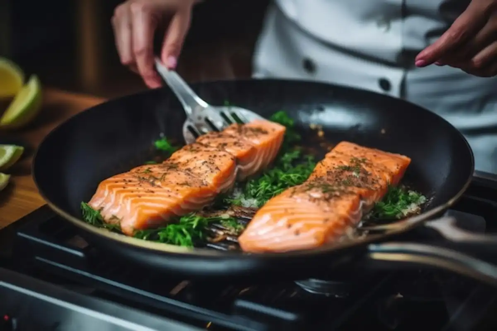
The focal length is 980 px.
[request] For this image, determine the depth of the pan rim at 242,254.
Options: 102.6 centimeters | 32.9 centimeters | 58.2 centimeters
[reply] 58.2 centimeters
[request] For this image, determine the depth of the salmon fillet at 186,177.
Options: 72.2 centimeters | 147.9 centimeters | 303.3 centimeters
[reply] 72.2 centimeters
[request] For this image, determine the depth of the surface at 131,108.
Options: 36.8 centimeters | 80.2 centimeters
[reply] 80.2 centimeters
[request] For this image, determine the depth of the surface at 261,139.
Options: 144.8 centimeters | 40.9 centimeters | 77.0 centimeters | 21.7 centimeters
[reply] 77.0 centimeters
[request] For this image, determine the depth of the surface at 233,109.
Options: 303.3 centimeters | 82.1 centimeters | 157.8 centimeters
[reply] 82.1 centimeters
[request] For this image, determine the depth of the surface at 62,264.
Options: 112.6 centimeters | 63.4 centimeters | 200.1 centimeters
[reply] 63.4 centimeters
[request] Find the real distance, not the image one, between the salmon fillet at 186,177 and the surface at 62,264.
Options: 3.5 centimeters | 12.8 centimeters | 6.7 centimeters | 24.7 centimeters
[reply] 12.8 centimeters
